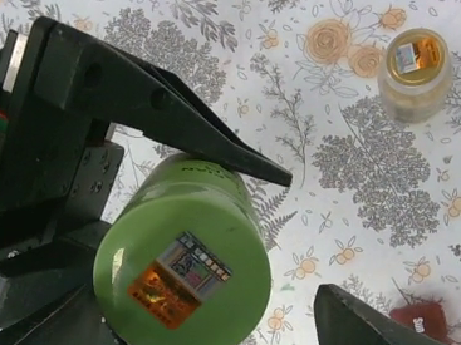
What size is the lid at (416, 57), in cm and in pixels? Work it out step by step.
Physical size ≈ 3.6 cm
Opposite edges: (386, 57), (445, 57)
Size in pixels = 445 − 386 = 59 px
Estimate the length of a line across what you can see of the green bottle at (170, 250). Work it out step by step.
Physical size ≈ 4.8 cm
Opposite edges: (119, 215), (262, 314)
Size in pixels = √((262 − 119)² + (314 − 215)²) = 174 px
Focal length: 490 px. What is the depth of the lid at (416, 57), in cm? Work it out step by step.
Depth = focal length × physical size ÷ size in pixels = 490 × 3.6 ÷ 59 = 29.9 cm
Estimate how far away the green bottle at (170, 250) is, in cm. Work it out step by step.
Depth = focal length × physical size ÷ size in pixels = 490 × 4.8 ÷ 174 = 13.5 cm
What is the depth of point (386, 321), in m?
0.108
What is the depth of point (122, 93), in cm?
16.0
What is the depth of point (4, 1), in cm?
57.1
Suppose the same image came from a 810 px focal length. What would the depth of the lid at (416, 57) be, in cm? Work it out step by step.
Depth = focal length × physical size ÷ size in pixels = 810 × 3.6 ÷ 59 = 49.4 cm
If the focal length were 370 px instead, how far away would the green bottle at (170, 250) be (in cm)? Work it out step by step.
Depth = focal length × physical size ÷ size in pixels = 370 × 4.8 ÷ 174 = 10.2 cm
